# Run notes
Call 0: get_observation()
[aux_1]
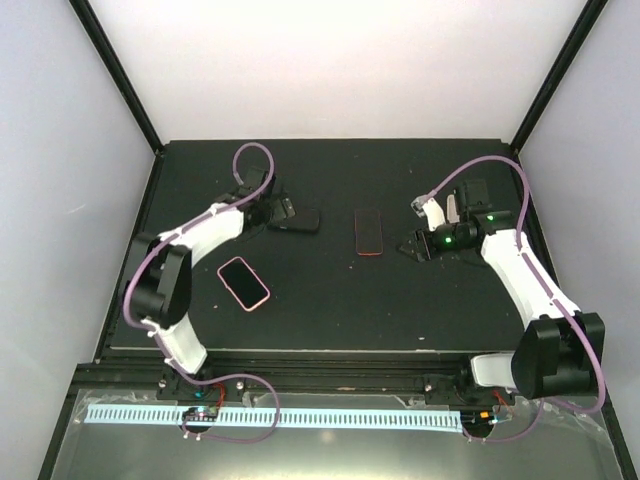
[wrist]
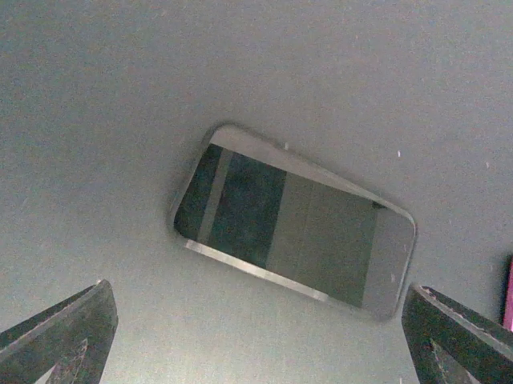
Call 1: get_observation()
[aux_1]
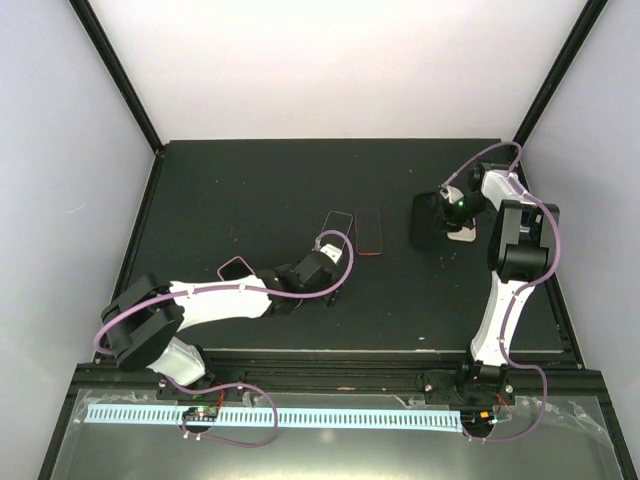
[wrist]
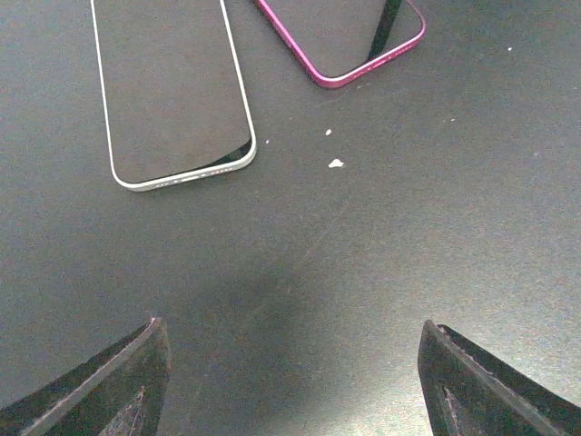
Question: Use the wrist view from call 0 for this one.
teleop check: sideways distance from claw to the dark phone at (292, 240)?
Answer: right by 2.0 cm

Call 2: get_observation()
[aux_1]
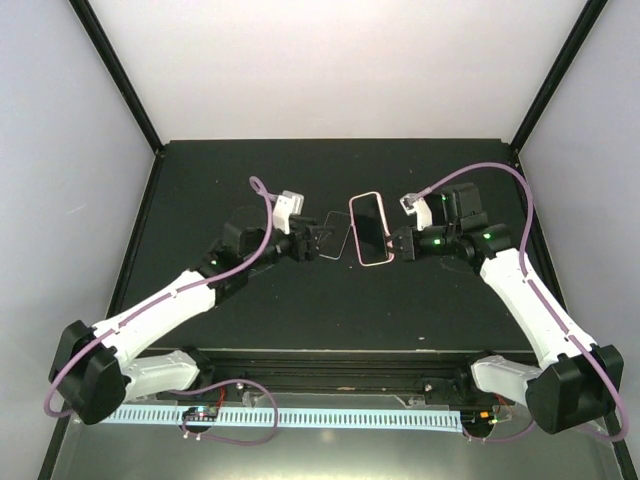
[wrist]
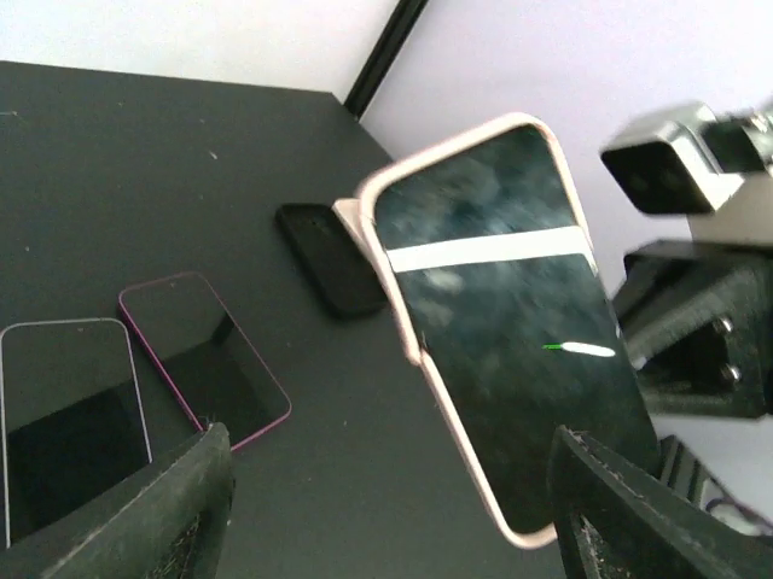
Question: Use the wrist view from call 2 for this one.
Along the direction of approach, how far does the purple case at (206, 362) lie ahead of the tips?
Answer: around 22.5 cm

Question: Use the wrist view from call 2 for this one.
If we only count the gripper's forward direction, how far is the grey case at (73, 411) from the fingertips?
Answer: around 15.4 cm

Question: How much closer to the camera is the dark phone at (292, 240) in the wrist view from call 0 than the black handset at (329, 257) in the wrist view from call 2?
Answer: 32.4 cm

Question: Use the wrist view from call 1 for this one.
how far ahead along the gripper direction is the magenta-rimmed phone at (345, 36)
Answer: around 14.5 cm

